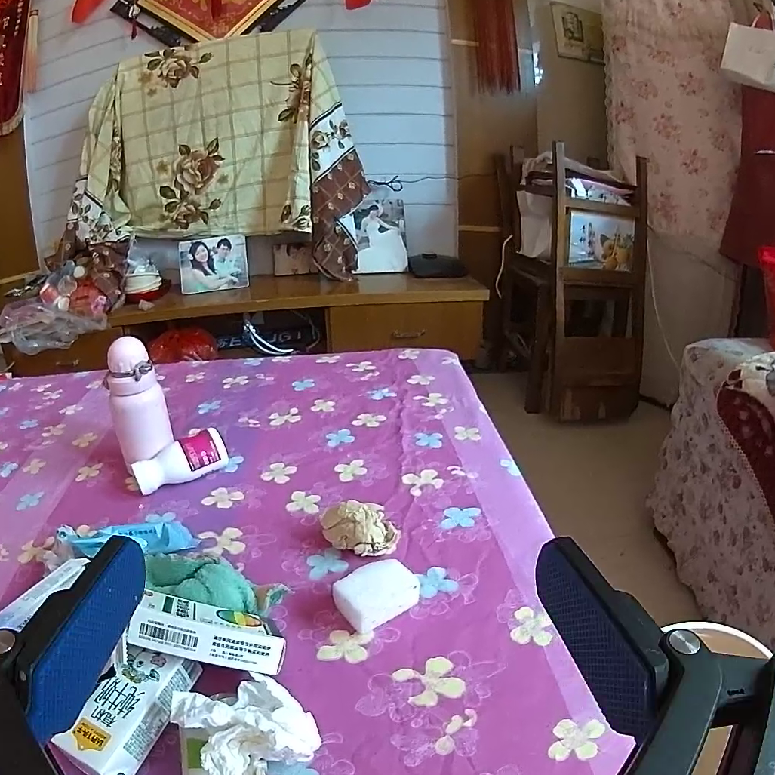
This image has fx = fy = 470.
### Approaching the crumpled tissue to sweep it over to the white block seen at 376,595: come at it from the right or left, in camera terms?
left

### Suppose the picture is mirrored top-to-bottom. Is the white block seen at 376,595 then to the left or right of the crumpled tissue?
right

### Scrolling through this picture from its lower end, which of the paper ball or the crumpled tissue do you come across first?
the crumpled tissue

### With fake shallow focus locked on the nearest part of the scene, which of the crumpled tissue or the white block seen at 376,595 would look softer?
the white block

